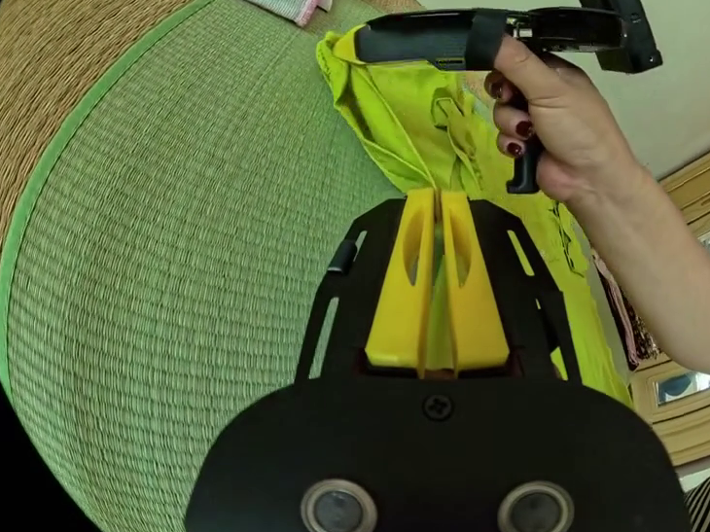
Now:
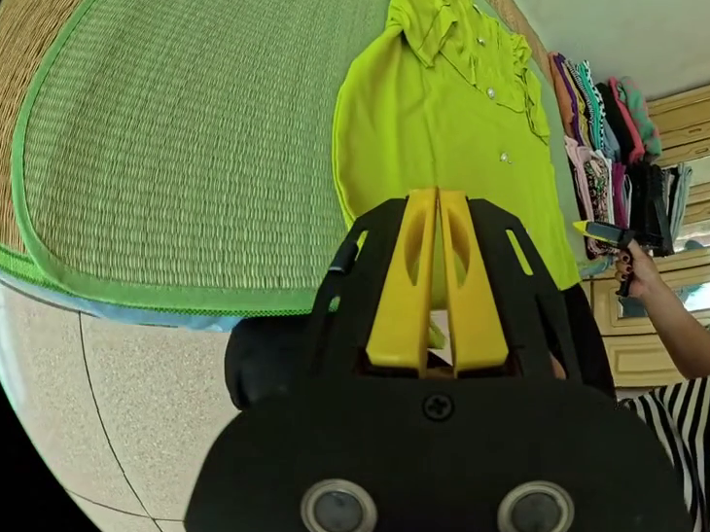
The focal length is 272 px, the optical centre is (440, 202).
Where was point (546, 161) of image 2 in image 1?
[589, 298]
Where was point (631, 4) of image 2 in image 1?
[639, 94]
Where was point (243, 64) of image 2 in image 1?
hidden
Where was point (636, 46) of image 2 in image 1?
[644, 133]
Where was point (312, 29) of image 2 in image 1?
hidden
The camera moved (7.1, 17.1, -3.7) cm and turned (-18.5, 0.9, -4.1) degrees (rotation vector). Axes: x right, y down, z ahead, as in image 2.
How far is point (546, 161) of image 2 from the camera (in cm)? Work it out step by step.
Match in image 1: (589, 298)
Lens distortion: too large to triangulate
Depth by eye: about 69.2 cm
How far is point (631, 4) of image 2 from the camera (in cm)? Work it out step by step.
Match in image 1: (639, 94)
Lens distortion: too large to triangulate
Depth by eye: about 82.8 cm
